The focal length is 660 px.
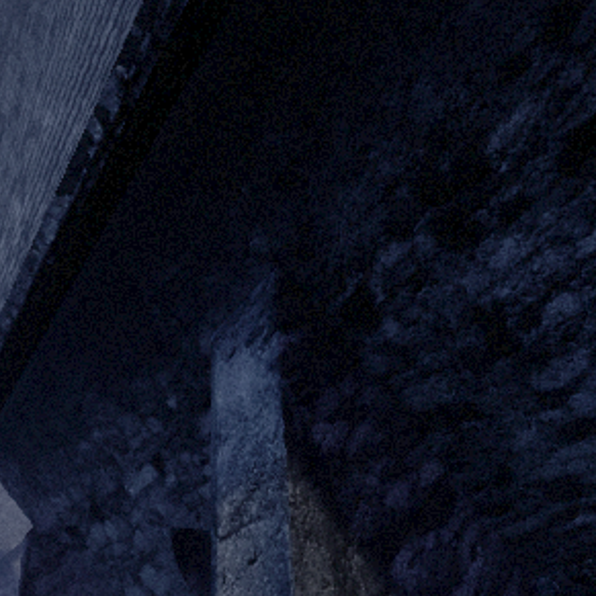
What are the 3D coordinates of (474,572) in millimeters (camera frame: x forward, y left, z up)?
(2948, -765, -1229)

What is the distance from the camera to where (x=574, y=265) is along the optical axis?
2507 millimetres

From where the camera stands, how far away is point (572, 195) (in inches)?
95.3

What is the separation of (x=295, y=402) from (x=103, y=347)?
6.57ft

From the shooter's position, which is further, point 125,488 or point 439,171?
point 125,488

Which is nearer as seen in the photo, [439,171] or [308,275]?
[439,171]

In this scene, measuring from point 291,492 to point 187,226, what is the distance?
1.56 m

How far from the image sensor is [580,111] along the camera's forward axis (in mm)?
2311

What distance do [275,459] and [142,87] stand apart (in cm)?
159

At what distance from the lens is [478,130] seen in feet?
8.20

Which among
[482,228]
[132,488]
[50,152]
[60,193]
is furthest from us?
[132,488]

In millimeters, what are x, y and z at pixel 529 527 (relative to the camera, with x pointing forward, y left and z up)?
(3052, -1026, -1051)

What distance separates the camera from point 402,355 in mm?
3056

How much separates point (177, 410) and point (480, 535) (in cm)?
199

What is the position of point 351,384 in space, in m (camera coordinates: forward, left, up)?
(3.12, -0.23, -0.42)

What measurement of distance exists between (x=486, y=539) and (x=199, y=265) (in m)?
1.96

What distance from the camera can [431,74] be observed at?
2.51 metres

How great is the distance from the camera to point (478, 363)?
287 cm

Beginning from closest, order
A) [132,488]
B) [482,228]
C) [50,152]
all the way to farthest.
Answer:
[482,228], [50,152], [132,488]

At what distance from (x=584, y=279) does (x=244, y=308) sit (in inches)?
62.0

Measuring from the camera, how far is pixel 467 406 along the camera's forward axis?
298 centimetres

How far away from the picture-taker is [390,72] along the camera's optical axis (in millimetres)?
2589

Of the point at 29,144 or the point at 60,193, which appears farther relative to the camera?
the point at 29,144
